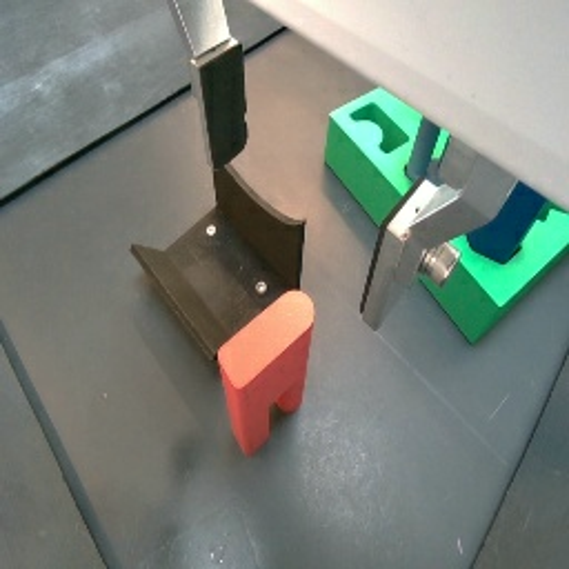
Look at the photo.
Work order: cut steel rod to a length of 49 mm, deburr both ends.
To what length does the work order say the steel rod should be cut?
The steel rod should be cut to 49 mm.
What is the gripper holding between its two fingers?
Nothing, it's empty
Out of the dark fixture at x=225, y=256 and the spot at x=201, y=456, which one is the farther away?
dark fixture at x=225, y=256
Which one is more distant from the lens: the spot at x=14, y=138 or the spot at x=214, y=85?
spot at x=14, y=138
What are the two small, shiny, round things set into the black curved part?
Metal screw heads
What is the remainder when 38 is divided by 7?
The remainder is 3.
The spot at x=230, y=405 is how far from the camera, in centimeters? Digits only.
23.4
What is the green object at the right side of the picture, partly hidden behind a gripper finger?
Block
